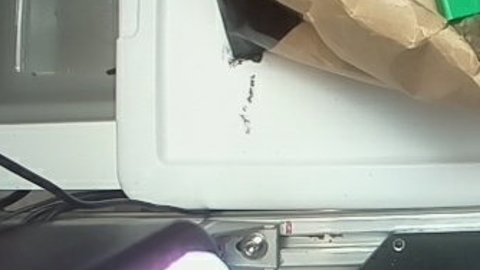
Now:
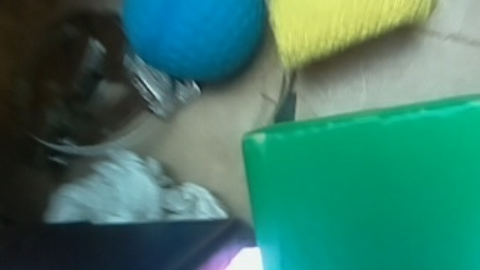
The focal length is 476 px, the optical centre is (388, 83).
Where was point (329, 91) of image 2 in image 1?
out of view
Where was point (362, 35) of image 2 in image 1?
out of view
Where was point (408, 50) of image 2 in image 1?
out of view
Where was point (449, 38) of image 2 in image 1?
out of view
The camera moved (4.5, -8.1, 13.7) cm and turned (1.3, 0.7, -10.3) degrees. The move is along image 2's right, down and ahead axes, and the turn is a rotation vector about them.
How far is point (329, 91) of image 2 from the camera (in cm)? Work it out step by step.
Match in image 1: out of view, so can't triangulate
Estimated depth: about 16.7 cm
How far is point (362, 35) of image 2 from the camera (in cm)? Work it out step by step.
Match in image 1: out of view, so can't triangulate
Estimated depth: about 13.6 cm
